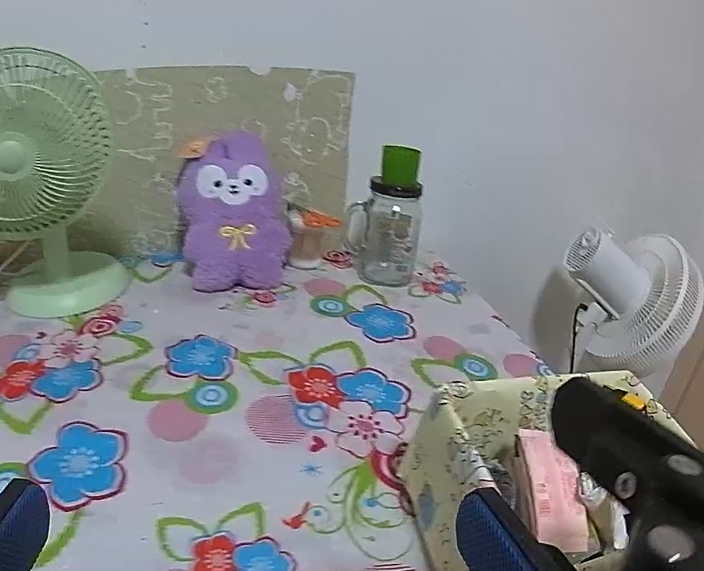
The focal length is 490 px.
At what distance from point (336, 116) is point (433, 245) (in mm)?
281

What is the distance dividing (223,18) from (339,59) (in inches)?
6.96

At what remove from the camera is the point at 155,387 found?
0.42 m

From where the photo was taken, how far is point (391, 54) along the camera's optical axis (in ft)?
2.29

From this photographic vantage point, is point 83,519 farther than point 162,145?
No

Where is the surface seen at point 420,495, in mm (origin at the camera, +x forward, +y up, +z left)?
(315, -141, -52)

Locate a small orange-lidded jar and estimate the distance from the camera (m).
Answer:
[312,239], 0.694 m

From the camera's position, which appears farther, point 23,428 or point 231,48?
point 231,48

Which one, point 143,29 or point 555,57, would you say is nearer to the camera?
point 143,29

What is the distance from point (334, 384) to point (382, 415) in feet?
0.20

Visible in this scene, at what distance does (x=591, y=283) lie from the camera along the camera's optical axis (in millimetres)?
797

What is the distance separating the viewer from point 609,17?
0.76 meters

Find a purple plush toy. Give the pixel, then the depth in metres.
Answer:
(237, 226), 0.606 metres

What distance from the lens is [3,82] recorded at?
361mm

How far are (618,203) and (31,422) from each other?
109.0cm

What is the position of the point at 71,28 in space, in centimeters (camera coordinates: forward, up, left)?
(53.3, 37.3, 36.0)

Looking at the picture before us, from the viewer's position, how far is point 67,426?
0.35 metres

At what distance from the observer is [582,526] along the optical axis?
10.21 inches

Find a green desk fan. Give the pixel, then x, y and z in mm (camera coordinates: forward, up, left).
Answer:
[20,169], at (396, 126, 317)

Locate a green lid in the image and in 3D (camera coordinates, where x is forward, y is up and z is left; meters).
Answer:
[400, 168], at (0.634, 0.154, -0.067)

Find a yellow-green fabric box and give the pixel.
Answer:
(436, 489)

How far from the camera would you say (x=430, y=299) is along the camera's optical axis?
67.1 centimetres
